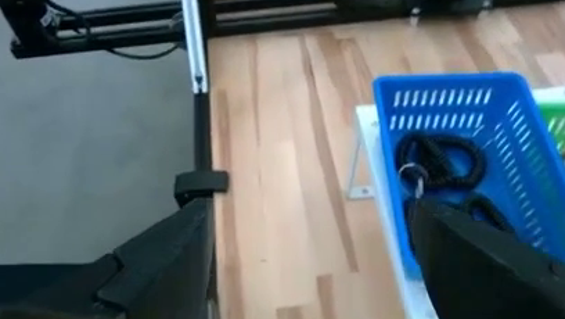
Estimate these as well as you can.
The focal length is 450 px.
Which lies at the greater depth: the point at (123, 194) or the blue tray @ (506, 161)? point at (123, 194)
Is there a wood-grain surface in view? Yes, a surface with a wood-grain pattern is in view.
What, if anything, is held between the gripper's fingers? Nothing is held between the gripper's fingers.
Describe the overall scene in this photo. A wooden work surface with light and darker brown streaks is seen from above, with a dark metal frame along the top and left and a grey area beyond it. On the right, a blue plastic basket with slotted sides holds black coiled cords, and part of something green shows beside it. Dark gripper fingers reach in from the bottom corners.
